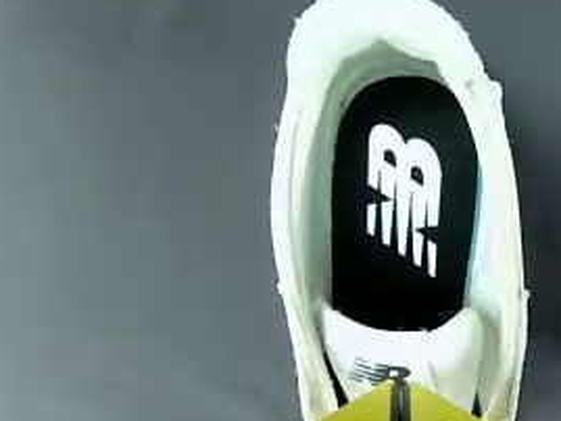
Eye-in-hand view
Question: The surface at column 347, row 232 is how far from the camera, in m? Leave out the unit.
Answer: 0.177

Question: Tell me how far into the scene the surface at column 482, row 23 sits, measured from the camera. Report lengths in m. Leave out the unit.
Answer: 0.183

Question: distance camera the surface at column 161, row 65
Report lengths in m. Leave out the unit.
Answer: 0.241

